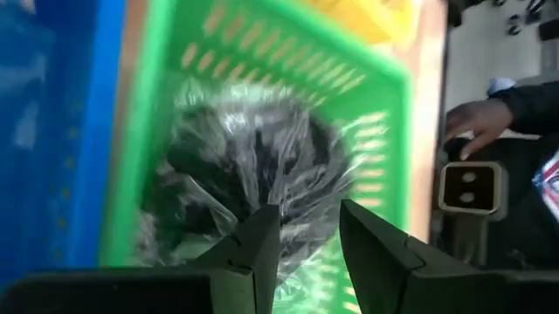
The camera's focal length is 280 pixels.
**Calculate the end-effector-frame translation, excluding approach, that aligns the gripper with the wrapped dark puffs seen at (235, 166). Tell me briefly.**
Adjust 0.027 m to the left and 0.018 m up.

